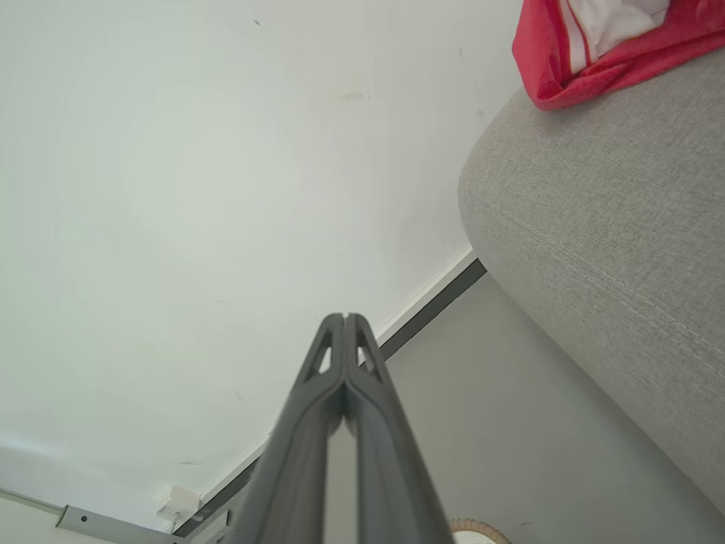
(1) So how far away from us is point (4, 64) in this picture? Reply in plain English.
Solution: From the viewpoint of this photo, point (4, 64) is 48.8 centimetres away.
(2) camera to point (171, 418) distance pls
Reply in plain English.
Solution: Measured from the camera, point (171, 418) is 82.4 centimetres away.
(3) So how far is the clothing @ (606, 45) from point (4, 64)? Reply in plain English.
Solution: The clothing @ (606, 45) and point (4, 64) sit about 71.8 centimetres from each other.
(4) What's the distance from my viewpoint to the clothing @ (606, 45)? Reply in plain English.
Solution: In this image, the depth of the clothing @ (606, 45) is roughly 26.0 centimetres.
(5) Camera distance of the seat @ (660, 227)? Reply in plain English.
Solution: From where the picture was taken, the seat @ (660, 227) is about 20.0 centimetres away.
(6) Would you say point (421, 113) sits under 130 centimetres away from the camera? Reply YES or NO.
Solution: YES
